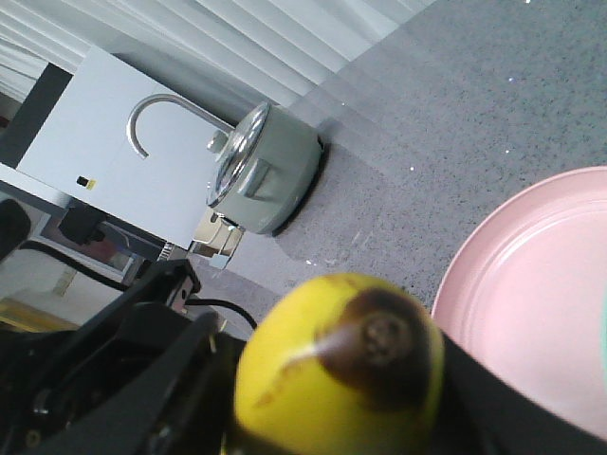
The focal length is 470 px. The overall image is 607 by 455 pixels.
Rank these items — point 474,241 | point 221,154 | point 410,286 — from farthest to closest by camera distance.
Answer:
point 221,154 → point 410,286 → point 474,241

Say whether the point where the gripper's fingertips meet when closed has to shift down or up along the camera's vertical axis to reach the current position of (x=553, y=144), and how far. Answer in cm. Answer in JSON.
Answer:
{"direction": "up", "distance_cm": 9.2}

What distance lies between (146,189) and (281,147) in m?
1.085

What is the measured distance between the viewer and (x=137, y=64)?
64.13 inches

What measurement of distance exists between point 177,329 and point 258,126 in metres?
0.688

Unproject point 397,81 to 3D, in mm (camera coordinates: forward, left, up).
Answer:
(755, -157, 219)

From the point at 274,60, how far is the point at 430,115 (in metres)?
0.703

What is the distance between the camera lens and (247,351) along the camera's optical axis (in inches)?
3.32

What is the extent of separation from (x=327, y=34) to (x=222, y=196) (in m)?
0.443

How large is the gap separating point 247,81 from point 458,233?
107.0 cm

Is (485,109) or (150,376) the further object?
(485,109)

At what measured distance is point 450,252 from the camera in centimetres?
43.7

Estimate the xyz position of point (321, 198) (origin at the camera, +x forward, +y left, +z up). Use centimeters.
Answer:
(78.9, -3.6, 3.0)

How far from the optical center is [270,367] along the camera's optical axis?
74 millimetres

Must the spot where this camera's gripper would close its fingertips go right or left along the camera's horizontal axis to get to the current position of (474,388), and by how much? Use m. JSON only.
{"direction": "right", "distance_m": 0.024}

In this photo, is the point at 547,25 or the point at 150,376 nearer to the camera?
the point at 150,376

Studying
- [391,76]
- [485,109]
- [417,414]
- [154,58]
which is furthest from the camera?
[154,58]

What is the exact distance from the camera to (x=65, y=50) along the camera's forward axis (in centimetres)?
168.3

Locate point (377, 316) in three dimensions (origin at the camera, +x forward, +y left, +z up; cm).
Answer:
(7.1, -1.2, -1.5)

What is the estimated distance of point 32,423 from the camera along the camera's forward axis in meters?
0.157

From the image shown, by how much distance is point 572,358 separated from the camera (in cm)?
28.6

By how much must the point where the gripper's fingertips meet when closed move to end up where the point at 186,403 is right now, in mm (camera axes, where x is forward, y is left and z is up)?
(-42, 21, 2)

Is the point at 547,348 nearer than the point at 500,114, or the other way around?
the point at 547,348

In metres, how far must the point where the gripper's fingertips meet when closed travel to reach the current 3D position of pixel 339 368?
0.049

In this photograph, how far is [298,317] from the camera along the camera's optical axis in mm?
76

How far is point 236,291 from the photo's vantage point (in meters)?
0.944

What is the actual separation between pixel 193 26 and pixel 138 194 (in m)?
0.768
